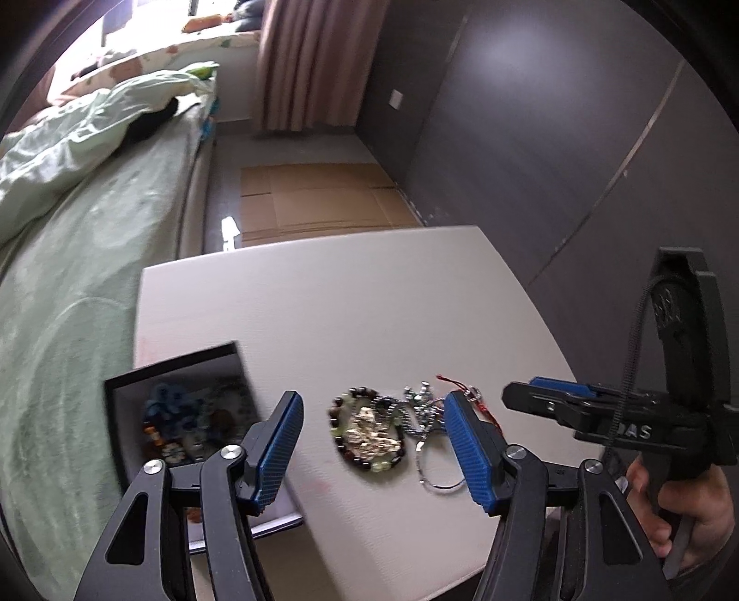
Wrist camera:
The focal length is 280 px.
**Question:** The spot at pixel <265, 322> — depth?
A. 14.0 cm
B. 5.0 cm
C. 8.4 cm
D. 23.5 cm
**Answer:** D

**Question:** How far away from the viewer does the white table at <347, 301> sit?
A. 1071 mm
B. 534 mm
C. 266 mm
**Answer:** C

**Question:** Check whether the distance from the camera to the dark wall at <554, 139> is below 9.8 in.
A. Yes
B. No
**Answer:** B

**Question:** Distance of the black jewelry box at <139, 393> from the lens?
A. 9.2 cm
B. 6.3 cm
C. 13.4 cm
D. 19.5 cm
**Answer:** C

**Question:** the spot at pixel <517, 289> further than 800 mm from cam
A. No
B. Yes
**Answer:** A

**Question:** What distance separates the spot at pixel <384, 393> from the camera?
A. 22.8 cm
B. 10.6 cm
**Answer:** A

